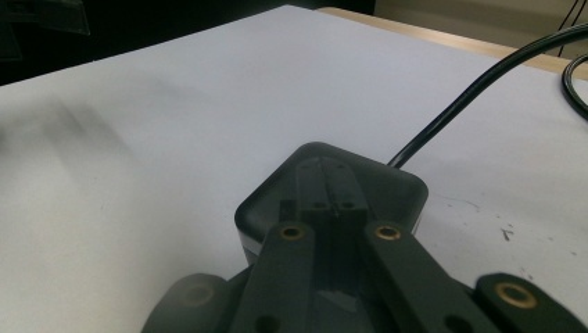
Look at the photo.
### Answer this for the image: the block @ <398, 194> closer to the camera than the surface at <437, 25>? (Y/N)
Y

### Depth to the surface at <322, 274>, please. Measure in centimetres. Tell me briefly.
Looking through the camera, the surface at <322, 274> is about 7.6 centimetres away.

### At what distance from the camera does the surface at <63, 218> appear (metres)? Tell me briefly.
Relative to the camera, the surface at <63, 218> sits at a depth of 0.192 metres.

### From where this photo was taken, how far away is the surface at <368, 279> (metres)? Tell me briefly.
From where the picture was taken, the surface at <368, 279> is about 0.070 metres away.

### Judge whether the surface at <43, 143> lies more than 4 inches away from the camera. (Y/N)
Y

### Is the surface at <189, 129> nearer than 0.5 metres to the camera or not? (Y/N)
Y

